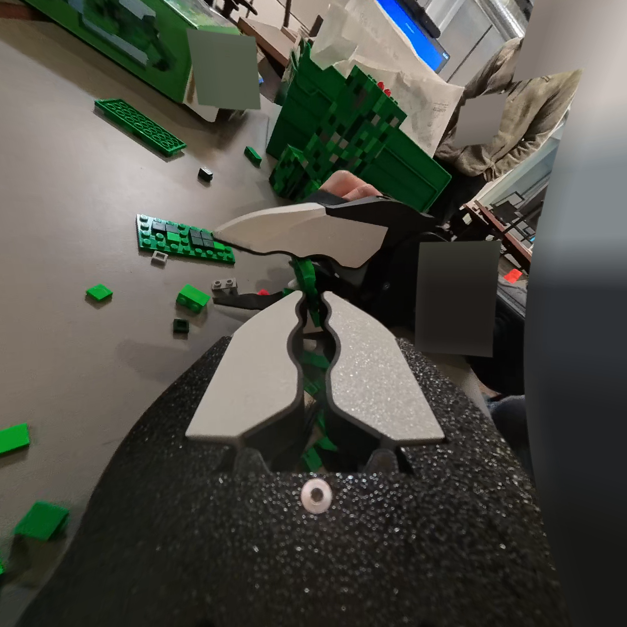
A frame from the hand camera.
the large green pixel-pattern build at pixel x=339, y=136 camera range (inches): 10.2
the green box at pixel x=119, y=44 depth (from camera) (inches): 10.9
range the small green lego assembly at pixel x=305, y=274 to the point at x=159, y=265 (inches): 4.0
camera range gap the table at pixel x=67, y=202 over the small green lego assembly at pixel x=305, y=274 (inches): 0.9
the long green plate at pixel x=139, y=125 depth value (inches): 9.3
camera-to-point at x=168, y=39 distance (inches): 10.8
